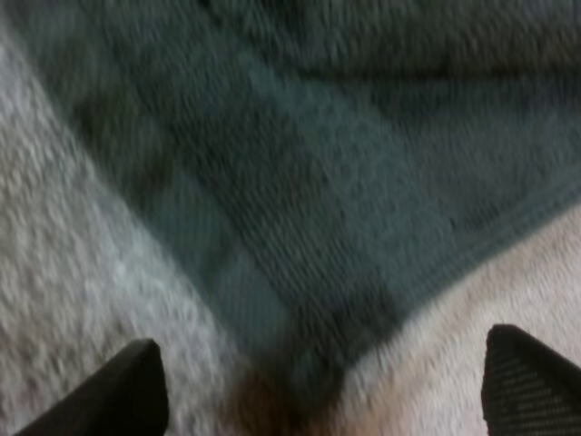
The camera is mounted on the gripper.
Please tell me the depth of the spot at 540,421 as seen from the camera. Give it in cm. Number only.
8.3
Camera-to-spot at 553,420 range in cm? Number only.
8.1
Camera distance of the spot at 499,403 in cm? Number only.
9.3
